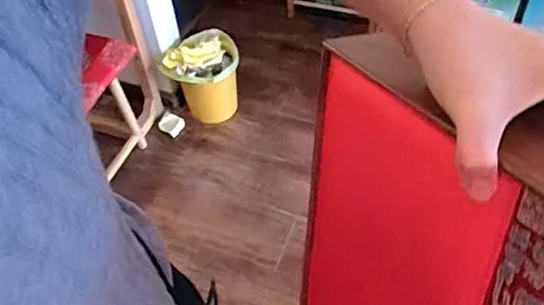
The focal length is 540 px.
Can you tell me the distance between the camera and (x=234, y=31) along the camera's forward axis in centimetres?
217.1

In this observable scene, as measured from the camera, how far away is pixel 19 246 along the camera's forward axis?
8.48 inches

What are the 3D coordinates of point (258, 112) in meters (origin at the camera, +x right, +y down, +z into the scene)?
(-0.047, -0.136, 1.818)

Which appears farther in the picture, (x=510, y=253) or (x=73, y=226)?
(x=510, y=253)

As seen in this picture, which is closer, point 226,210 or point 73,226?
point 73,226

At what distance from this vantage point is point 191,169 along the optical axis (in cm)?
173.6

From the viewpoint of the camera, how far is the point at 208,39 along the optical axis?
179.5 centimetres

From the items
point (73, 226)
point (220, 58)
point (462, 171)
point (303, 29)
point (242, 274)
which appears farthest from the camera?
point (303, 29)

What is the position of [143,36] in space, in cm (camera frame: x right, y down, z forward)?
(-40.9, -36.9, 171.2)

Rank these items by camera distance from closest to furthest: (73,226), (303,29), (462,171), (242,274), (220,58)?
(73,226)
(462,171)
(242,274)
(220,58)
(303,29)

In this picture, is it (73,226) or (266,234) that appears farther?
(266,234)

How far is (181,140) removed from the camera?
1.831 metres

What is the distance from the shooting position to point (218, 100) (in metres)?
1.749

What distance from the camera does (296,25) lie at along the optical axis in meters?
2.085

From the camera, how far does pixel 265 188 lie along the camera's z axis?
1.618m

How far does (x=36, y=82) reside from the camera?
0.233 metres

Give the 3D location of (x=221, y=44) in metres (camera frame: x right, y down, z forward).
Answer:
(-0.168, -0.361, 1.787)

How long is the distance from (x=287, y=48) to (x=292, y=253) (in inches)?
33.24

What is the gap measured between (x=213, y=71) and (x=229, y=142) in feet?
0.786

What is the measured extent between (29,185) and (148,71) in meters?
1.621

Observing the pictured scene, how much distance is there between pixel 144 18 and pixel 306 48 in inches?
23.52

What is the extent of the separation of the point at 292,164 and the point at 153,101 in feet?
1.877

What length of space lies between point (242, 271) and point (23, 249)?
1331mm
